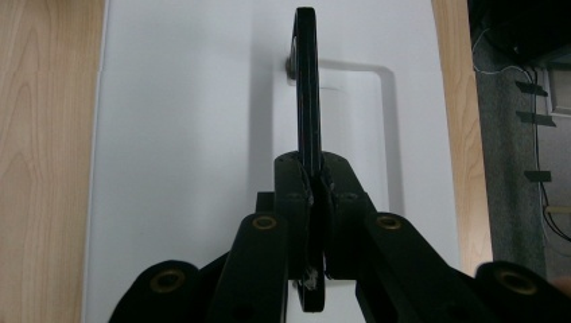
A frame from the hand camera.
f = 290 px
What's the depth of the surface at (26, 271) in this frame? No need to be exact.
23 centimeters
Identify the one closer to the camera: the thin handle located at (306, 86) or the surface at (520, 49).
the thin handle located at (306, 86)
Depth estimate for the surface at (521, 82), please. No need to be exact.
123 centimeters
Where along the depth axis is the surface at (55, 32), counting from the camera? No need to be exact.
25 centimeters
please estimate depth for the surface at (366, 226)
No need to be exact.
7 centimeters
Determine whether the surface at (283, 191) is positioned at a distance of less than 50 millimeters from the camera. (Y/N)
N
